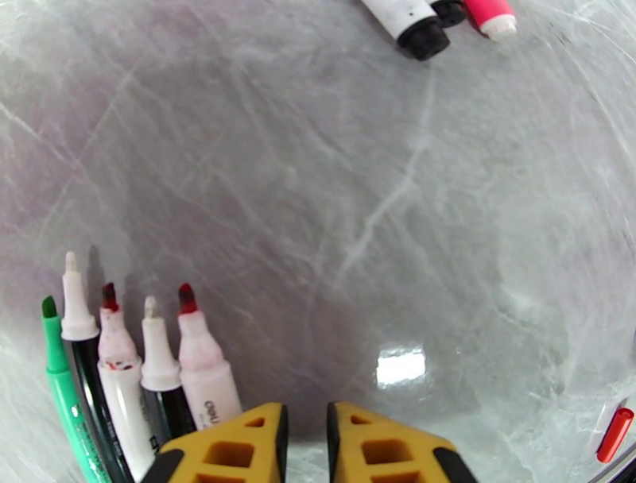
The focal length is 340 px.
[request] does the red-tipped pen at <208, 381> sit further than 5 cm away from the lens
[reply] Yes.
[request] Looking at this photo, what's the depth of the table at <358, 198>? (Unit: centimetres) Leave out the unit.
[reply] 9.3
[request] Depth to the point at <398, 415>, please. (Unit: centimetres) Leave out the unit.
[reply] 10.3
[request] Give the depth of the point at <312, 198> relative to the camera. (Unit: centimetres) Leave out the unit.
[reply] 9.2
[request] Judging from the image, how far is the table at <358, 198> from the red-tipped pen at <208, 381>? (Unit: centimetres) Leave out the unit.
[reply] 6.7
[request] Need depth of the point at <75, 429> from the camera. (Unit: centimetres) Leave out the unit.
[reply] 8.4
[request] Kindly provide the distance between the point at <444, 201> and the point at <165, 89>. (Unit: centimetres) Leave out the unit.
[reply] 9.2
